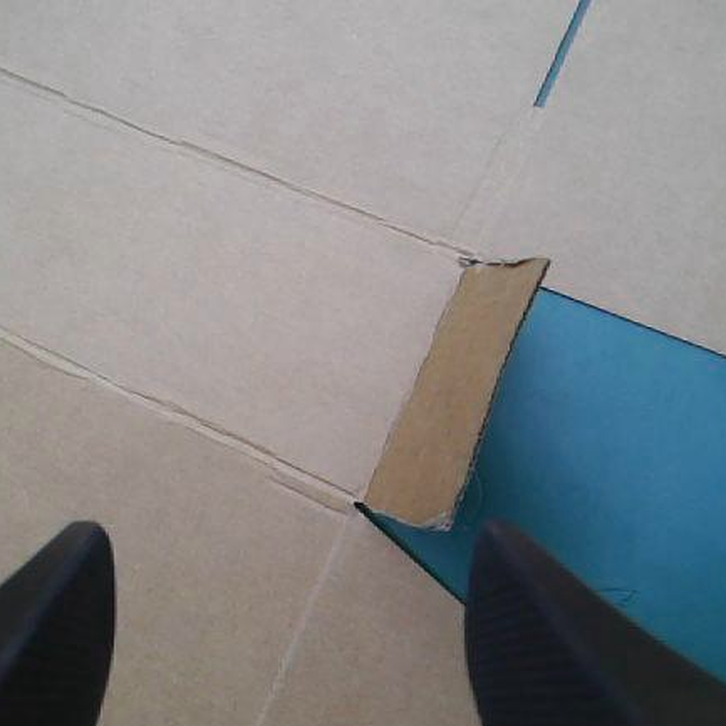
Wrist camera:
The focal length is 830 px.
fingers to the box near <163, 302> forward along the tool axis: 21.3 centimeters.
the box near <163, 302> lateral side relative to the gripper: Left.
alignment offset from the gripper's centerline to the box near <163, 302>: Left by 4.7 centimeters; down by 2.1 centimeters.
